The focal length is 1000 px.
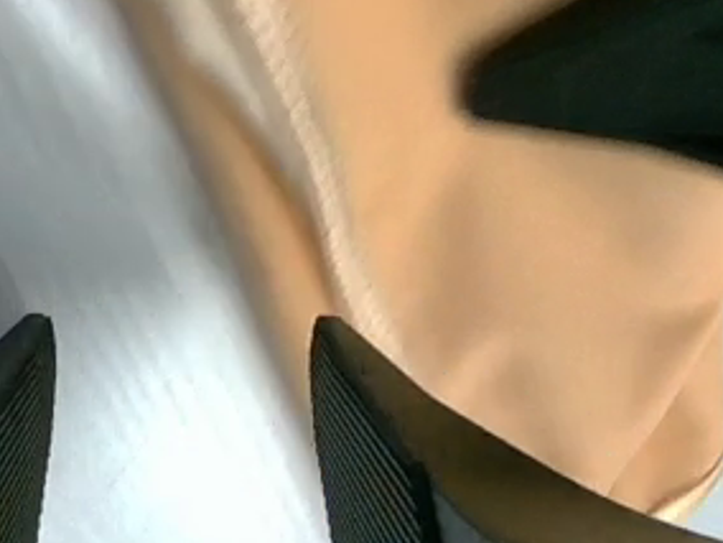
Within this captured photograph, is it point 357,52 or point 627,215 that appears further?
point 627,215

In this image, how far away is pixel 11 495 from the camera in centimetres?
10.5

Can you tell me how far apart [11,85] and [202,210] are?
4.0 centimetres

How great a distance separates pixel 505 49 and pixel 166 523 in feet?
0.34

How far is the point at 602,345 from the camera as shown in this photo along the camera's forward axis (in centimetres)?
21.2

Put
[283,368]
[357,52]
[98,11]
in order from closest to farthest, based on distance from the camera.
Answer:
[98,11] → [357,52] → [283,368]

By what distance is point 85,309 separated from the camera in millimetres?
154

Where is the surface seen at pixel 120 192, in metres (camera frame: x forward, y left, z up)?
(0.148, 0.036, 0.012)

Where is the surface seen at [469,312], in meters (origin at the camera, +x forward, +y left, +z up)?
(0.193, -0.019, -0.007)

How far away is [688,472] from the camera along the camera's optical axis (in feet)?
0.86

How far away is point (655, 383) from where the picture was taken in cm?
22.5

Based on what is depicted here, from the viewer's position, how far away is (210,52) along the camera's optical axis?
5.57 inches

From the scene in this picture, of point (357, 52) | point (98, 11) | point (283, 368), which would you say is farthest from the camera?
point (283, 368)

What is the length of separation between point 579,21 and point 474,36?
17 mm

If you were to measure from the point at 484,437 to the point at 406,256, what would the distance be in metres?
0.08

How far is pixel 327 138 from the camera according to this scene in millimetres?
158

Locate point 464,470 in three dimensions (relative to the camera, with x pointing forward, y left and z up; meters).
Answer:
(0.094, -0.009, -0.018)

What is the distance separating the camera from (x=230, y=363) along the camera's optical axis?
17.8cm

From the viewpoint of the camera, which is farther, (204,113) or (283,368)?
(283,368)

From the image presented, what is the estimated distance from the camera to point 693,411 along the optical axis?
9.97 inches

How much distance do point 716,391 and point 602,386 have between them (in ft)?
0.18

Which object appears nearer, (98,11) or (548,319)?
(98,11)

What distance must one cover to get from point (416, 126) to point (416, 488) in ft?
0.29
